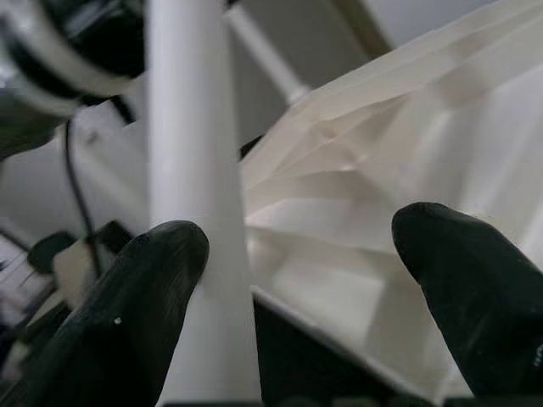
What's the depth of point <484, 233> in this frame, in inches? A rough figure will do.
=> Estimated at 3 in.
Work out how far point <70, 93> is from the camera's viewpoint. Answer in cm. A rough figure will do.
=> I'd estimate 20 cm.
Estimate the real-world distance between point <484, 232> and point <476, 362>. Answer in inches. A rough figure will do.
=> I get 1 in.
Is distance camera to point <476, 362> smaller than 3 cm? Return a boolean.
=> False
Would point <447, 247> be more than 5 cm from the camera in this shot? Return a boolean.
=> True
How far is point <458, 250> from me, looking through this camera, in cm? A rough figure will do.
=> It's about 7 cm away.
